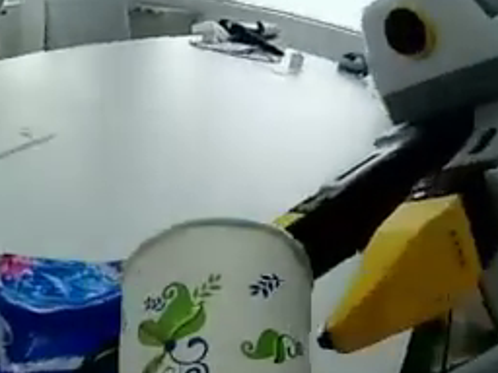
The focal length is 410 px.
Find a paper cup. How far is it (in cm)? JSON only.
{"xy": [214, 288], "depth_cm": 11.1}
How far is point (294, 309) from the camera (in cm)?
11.4
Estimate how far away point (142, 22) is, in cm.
203.0
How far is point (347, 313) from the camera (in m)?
0.093
